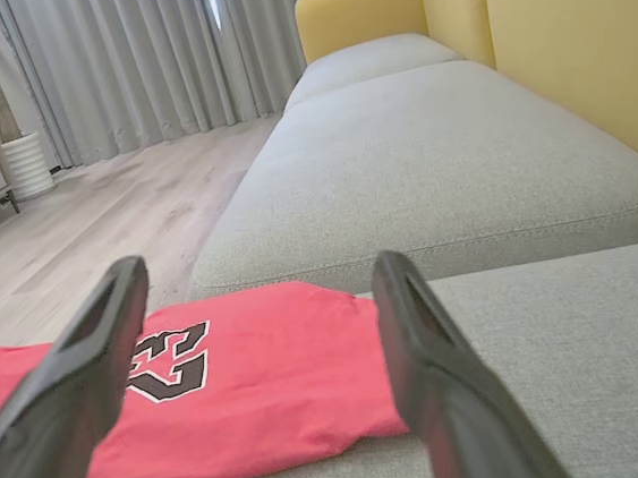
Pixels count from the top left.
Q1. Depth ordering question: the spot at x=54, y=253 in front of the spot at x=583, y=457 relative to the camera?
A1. No

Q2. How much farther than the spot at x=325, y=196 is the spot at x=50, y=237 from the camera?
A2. 1.522 m

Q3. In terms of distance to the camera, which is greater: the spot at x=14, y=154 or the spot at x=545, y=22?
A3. The spot at x=14, y=154

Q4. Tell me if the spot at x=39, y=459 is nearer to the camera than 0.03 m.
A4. No

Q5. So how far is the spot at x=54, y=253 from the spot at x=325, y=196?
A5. 1.668 m

